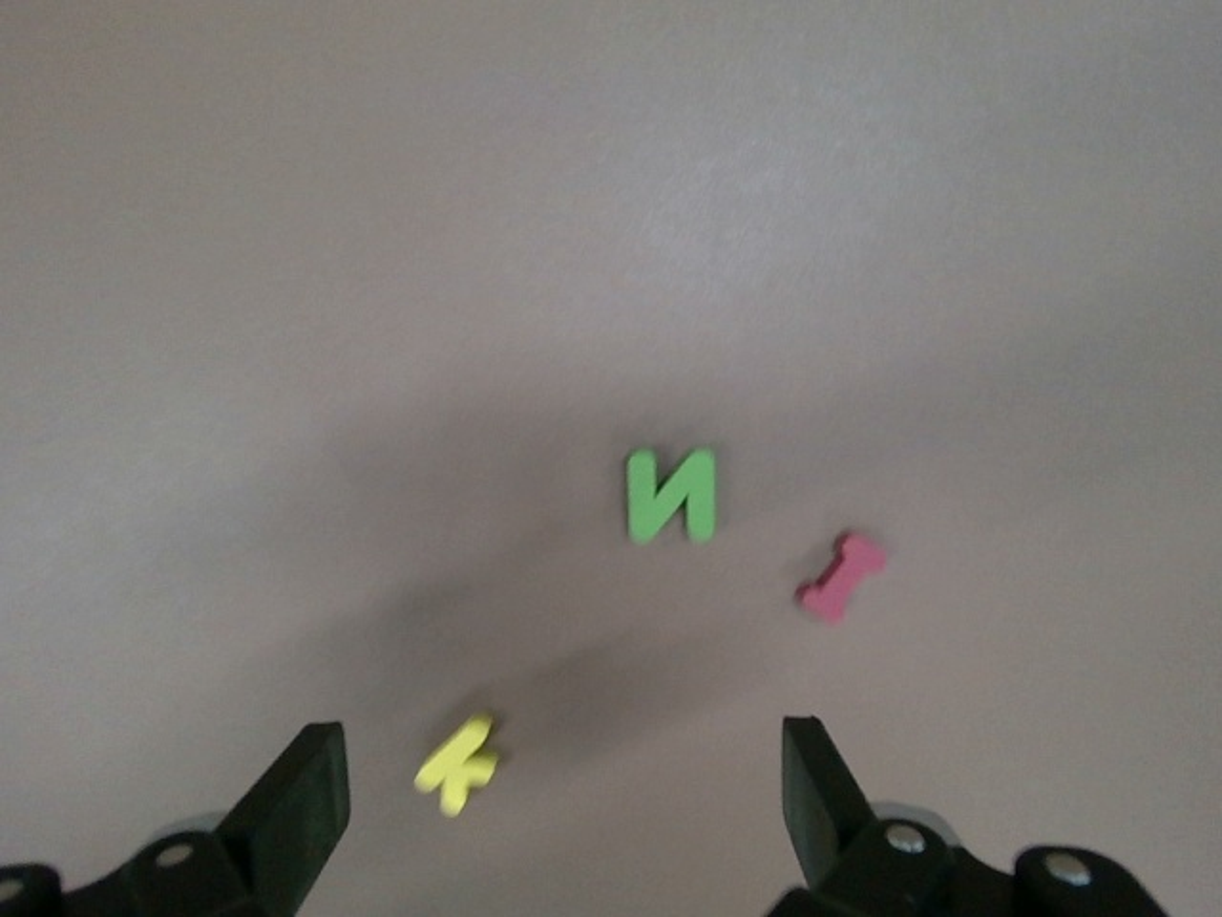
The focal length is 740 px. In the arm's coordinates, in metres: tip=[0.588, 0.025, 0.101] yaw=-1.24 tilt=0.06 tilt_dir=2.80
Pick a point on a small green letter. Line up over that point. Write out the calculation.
Small green letter: pixel (690, 488)
Going straight down, the gripper lands at: (593, 577)
Error right in the picture ≈ 0.034 m
Error up in the picture ≈ 0.034 m
Picture right, in the arm's axes = (cos(yaw), sin(yaw)) = (cos(-1.24), sin(-1.24)) = (0.325, -0.946)
Picture up, in the arm's axes = (-sin(yaw), cos(yaw)) = (0.946, 0.325)
Move = error right × picture right + error up × picture up = 0.034 × (0.325, -0.946) + 0.034 × (0.946, 0.325) = (0.043, -0.021) m
Goal = tip + move = (0.588, 0.025) + (0.043, -0.021) = (0.631, 0.004) m
Distance to move = √(0.043² + (-0.021)²) = 0.048 m
Lined up to begin with (within 0.02 m)? 0.048 ≥ 0.02, so no
